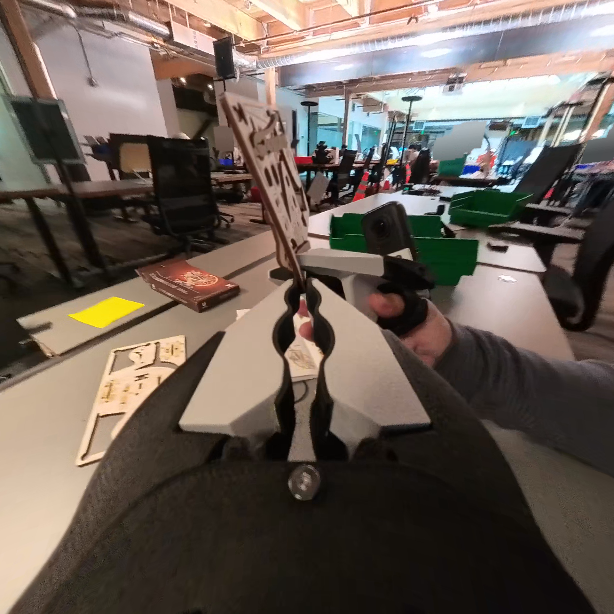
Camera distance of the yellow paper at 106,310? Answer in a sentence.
By my estimate, the yellow paper at 106,310 is 0.440 meters from the camera.

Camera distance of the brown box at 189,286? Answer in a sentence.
By my estimate, the brown box at 189,286 is 0.482 meters from the camera.

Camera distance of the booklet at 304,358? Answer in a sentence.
By my estimate, the booklet at 304,358 is 0.340 meters from the camera.

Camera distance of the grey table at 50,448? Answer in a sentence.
By my estimate, the grey table at 50,448 is 0.235 meters from the camera.

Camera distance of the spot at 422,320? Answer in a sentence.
By my estimate, the spot at 422,320 is 0.200 meters from the camera.

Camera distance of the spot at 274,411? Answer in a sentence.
By my estimate, the spot at 274,411 is 0.068 meters from the camera.

